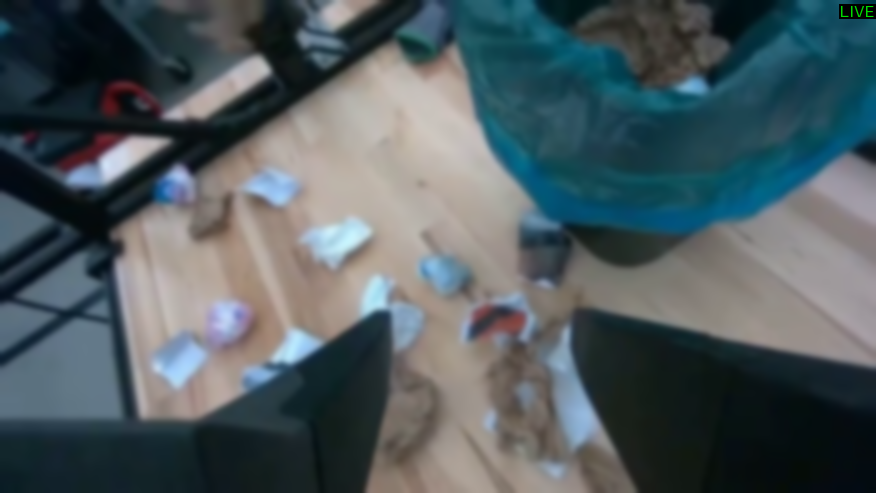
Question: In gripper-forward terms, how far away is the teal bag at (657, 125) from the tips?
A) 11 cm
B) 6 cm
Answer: A

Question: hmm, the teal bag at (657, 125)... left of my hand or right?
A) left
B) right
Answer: B

